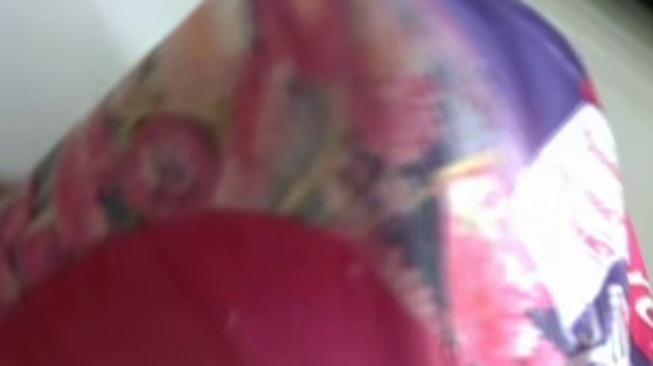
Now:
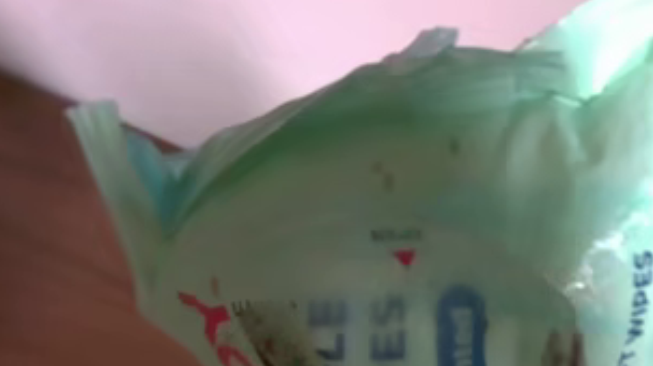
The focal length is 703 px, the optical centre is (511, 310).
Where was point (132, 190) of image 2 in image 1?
moved
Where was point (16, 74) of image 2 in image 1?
out of view
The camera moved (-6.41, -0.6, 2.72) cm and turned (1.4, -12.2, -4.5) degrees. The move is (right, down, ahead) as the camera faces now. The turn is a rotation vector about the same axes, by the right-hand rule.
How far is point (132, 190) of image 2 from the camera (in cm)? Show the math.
Match in image 1: it moved, so can't triangulate
Estimated depth ≈ 10.4 cm
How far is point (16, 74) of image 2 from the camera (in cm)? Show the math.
Match in image 1: out of view, so can't triangulate
Estimated depth ≈ 50.1 cm
